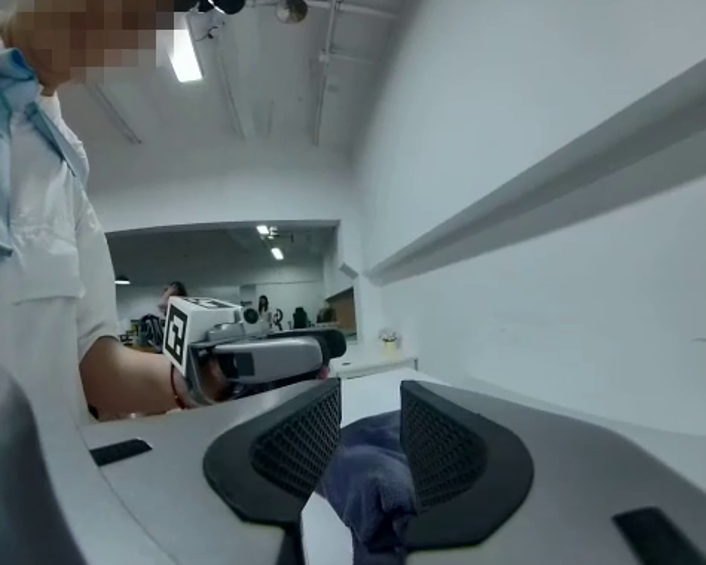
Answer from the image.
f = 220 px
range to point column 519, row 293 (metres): 0.679
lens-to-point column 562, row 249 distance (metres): 0.498
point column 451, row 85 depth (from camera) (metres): 0.663
